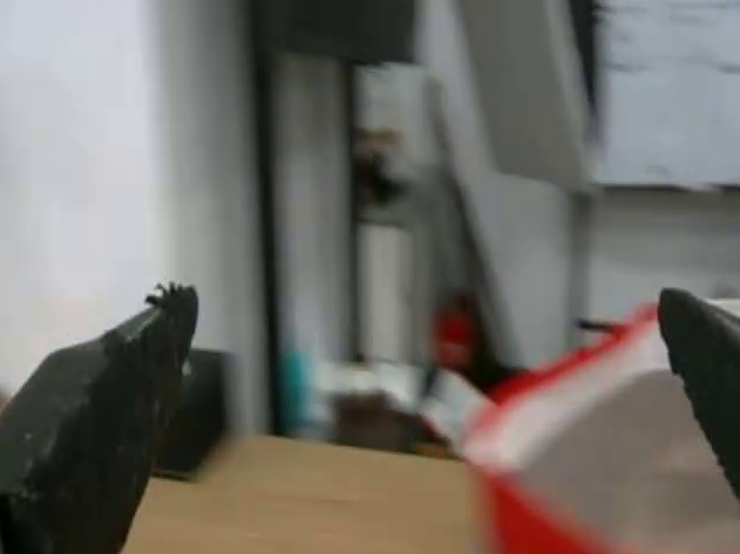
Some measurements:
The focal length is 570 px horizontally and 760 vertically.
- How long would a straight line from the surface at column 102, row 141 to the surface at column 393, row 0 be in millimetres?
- The Euclidean distance from the surface at column 102, row 141 to the surface at column 393, row 0 measures 641mm.
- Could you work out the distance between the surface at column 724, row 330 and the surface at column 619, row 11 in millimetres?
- distance from the surface at column 724, row 330 to the surface at column 619, row 11 is roughly 2651mm
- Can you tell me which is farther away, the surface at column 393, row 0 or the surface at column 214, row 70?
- Comparing how far the surface at column 393, row 0 and the surface at column 214, row 70 are from the camera, the farther is the surface at column 393, row 0.
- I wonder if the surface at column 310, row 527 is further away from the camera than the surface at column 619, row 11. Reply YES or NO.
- NO
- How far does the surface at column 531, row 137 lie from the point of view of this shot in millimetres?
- The surface at column 531, row 137 has a depth from the camera of 1729mm.
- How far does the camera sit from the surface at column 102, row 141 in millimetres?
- The surface at column 102, row 141 sits 811mm from the camera.
